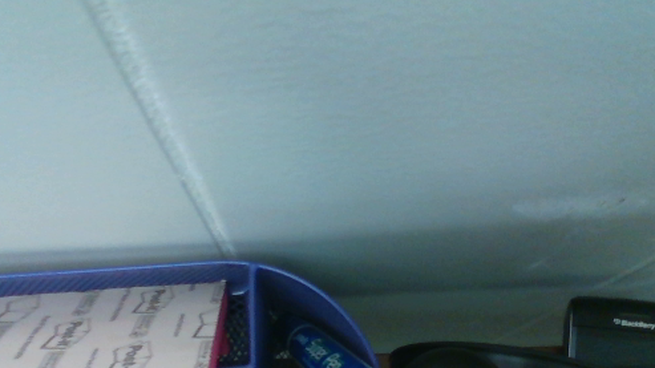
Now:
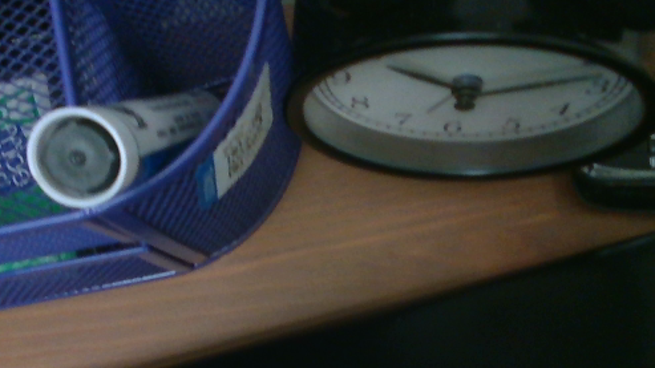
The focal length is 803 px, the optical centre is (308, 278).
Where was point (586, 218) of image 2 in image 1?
out of view
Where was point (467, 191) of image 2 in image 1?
out of view
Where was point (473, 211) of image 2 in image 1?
out of view
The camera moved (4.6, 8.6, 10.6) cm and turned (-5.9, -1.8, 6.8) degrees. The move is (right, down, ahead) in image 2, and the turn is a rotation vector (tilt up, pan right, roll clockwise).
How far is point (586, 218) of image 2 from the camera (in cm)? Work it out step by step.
Match in image 1: out of view, so can't triangulate
Estimated depth ~ 25.4 cm
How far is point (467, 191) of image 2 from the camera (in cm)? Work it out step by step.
Match in image 1: out of view, so can't triangulate
Estimated depth ~ 25.8 cm
